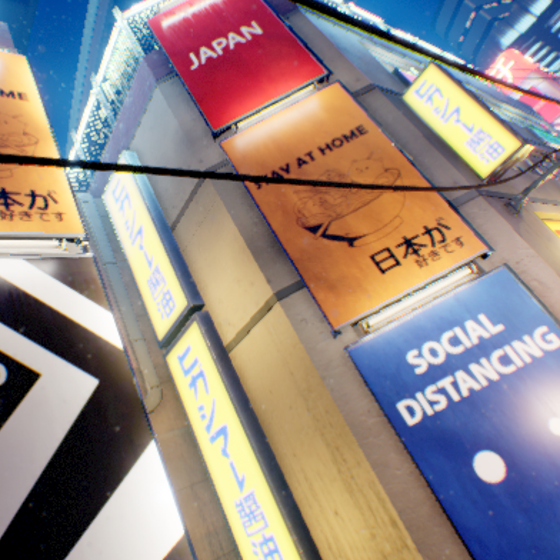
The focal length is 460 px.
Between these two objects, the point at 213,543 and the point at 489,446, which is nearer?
the point at 489,446

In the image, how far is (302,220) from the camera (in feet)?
25.8

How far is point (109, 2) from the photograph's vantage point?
19569mm

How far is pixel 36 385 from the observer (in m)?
4.40

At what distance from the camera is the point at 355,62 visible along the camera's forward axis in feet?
31.7

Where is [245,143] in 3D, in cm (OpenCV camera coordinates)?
(-71, -267, 868)

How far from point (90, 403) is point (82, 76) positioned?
24.5 meters

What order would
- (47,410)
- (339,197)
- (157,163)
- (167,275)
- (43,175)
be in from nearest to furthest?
(47,410) < (43,175) < (339,197) < (167,275) < (157,163)

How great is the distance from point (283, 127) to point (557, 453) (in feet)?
21.4

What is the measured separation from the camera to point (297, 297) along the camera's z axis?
24.9 ft

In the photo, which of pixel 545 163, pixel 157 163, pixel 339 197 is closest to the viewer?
pixel 339 197

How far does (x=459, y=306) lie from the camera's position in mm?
7019

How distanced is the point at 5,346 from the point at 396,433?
4.96m

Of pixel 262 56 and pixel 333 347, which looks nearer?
pixel 333 347

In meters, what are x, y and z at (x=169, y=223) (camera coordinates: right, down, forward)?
(-2.48, -1.27, 9.84)

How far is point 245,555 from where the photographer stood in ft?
26.6

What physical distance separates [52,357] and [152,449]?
1.41m

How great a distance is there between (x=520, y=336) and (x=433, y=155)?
3.40 metres

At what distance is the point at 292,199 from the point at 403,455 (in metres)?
4.28

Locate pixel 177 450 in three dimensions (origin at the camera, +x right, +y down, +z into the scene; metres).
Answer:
(-2.00, 3.24, 8.91)

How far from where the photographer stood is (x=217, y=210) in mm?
8582

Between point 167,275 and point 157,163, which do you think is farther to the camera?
point 157,163

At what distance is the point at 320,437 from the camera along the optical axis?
7.15 meters
